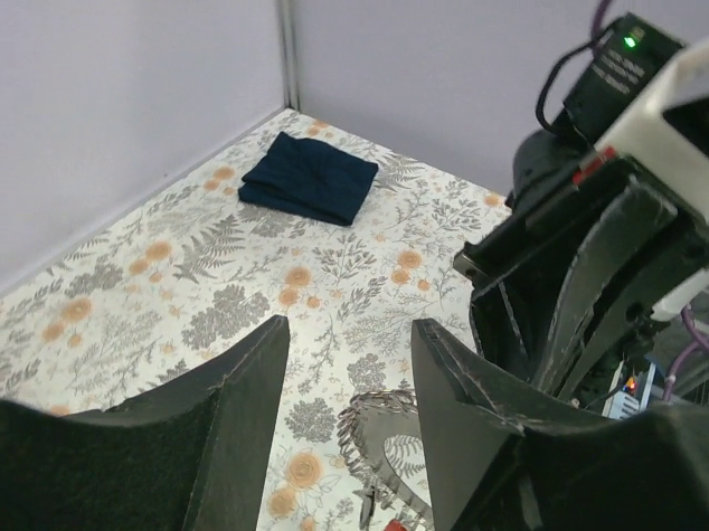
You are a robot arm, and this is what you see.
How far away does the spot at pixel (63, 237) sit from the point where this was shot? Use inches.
28.0 in
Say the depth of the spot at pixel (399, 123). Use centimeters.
91.6 cm
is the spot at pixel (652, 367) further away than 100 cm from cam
No
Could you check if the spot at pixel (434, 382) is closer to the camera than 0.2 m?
Yes
